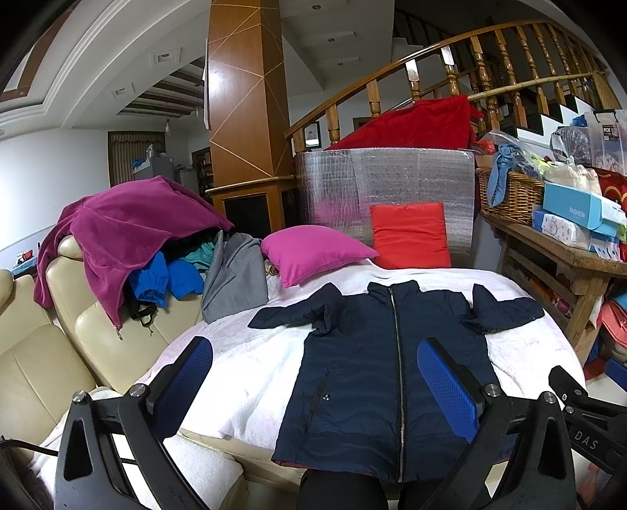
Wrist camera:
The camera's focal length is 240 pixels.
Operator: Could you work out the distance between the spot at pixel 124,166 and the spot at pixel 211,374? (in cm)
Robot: Roughly 463.7 centimeters in a straight line.
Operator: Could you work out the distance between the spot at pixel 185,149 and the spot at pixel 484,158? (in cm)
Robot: Roughly 580.1 centimeters in a straight line.
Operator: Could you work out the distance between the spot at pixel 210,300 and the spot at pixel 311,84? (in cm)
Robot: Roughly 439.6 centimeters in a straight line.
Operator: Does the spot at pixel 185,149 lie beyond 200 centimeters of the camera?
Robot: yes
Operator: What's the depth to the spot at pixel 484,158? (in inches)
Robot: Roughly 30.4 inches.
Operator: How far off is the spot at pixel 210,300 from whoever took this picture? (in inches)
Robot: It's 31.9 inches away.
